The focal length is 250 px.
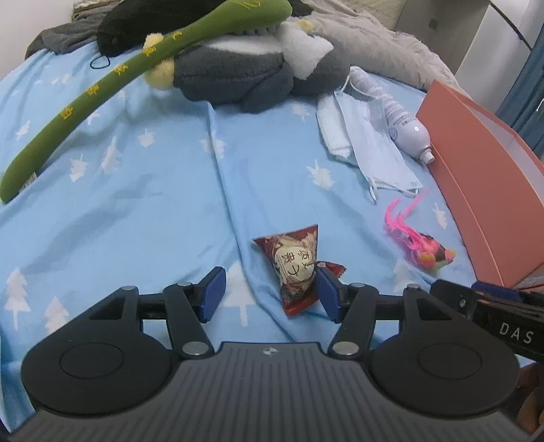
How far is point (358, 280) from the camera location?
19.2 centimetres

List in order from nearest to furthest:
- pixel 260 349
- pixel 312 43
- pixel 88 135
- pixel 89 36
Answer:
pixel 260 349 < pixel 88 135 < pixel 312 43 < pixel 89 36

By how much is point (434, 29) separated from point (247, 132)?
2267 mm

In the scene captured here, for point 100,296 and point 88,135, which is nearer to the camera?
point 100,296

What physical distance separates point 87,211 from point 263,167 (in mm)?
172

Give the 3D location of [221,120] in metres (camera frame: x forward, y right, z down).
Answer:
(0.289, -0.060, -0.112)

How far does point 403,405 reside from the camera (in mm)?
37

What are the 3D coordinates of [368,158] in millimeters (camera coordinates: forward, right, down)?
(302, 122, -69)

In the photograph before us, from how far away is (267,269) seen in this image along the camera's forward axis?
18.0 cm

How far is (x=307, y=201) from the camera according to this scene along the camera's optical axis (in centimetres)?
23.8

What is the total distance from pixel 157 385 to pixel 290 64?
37.0 centimetres

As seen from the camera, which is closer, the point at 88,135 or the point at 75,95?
the point at 88,135

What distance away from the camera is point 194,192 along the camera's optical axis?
218 millimetres

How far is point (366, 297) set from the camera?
0.09m

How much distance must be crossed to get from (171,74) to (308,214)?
0.21 m

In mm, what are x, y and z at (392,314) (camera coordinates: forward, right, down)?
(90, 49, 41)

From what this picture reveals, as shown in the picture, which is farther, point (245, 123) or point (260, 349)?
point (245, 123)

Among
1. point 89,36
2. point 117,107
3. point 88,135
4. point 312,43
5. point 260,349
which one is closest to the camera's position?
point 260,349

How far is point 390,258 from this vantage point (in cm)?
20.8

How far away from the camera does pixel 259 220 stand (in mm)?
210

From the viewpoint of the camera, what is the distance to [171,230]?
0.19 meters

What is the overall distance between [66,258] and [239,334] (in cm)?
14.3

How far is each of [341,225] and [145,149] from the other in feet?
0.69
